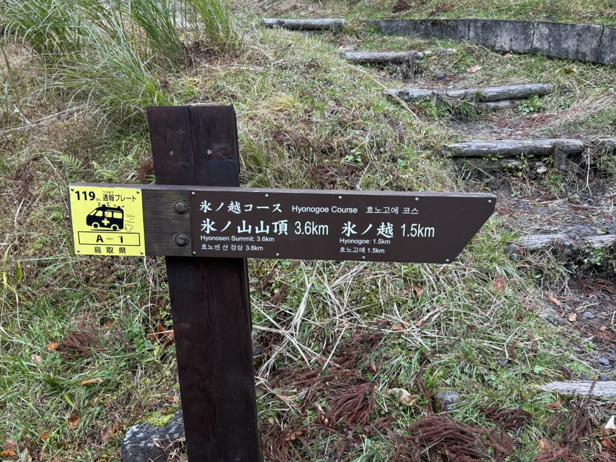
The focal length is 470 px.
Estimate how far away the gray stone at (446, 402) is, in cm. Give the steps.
Endpoints: (433, 398), (459, 398)
Physical size ≈ 13.0 cm
Apparent size = 459 - 433 = 26 px
Distance = focal length * physical size / apparent size = 470 * 13.0 / 26 = 235.0 cm
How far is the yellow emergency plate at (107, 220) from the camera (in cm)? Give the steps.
Endpoints: (71, 220), (143, 220)
Physical size ≈ 23.6 cm
Apparent size = 143 - 71 = 72 px
Distance = focal length * physical size / apparent size = 470 * 23.6 / 72 = 154.1 cm
